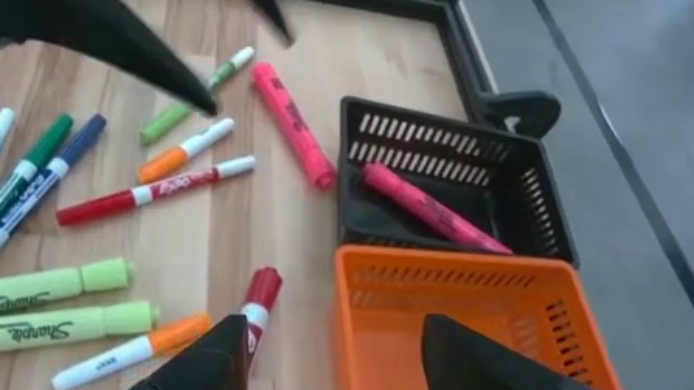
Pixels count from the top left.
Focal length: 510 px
If you pull the red marker seen at (135, 196) toward the centre of the photo, on which side of it are you, right or left? Answer: right
Suppose the pink marker seen at (319, 167) is rotated so it points at the red marker seen at (135, 196). Does it then point right or left in the camera's view? Answer: left
If the orange bin seen at (511, 295) were shoved to the left across the picture, would it head toward the middle or the edge? Answer: the middle
